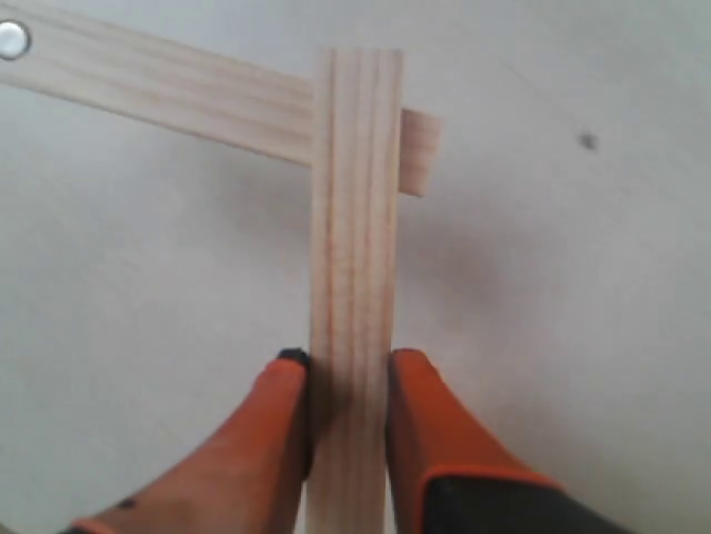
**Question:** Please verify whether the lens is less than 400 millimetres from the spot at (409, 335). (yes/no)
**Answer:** Yes

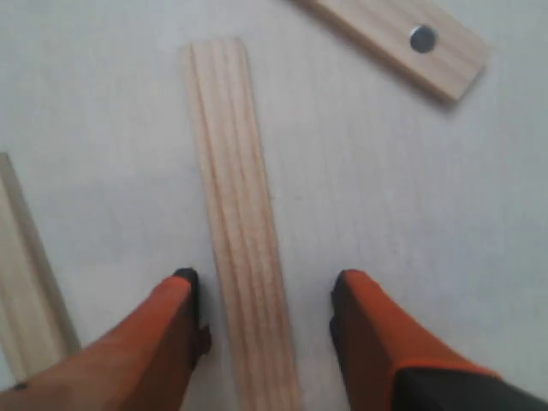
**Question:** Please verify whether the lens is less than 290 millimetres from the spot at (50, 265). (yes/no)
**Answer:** Yes

